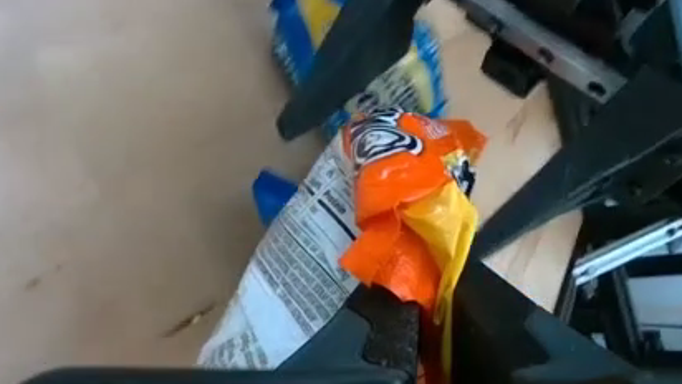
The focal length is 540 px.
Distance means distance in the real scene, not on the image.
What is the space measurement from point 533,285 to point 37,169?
0.457m

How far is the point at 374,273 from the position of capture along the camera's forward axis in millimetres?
84

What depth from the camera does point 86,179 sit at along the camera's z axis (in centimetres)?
16.6

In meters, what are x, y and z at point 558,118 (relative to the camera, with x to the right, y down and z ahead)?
(0.279, -0.094, 0.666)

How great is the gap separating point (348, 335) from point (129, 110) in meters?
0.143

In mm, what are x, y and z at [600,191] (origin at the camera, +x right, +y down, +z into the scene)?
(77, 0, 156)

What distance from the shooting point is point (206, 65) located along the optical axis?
0.212m

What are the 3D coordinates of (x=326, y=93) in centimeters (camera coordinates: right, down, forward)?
(-0.4, -3.2, 17.1)

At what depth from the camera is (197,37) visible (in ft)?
0.690

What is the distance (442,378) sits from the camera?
87 millimetres

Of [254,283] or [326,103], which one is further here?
[326,103]

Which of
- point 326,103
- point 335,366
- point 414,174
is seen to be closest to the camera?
point 335,366

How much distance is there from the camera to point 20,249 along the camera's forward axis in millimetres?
149

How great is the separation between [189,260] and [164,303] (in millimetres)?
17

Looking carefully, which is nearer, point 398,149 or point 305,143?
point 398,149

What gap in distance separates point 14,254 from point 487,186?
1.224 feet

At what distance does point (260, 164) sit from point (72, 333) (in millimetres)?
98

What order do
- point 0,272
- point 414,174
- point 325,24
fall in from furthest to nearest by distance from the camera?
point 325,24 > point 0,272 > point 414,174

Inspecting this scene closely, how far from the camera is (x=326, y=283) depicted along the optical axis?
11.6 centimetres

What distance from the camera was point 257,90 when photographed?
0.234 metres

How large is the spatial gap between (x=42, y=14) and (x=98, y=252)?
0.073 meters

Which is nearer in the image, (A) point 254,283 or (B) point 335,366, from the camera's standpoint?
(B) point 335,366

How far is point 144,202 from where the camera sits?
18.1 centimetres
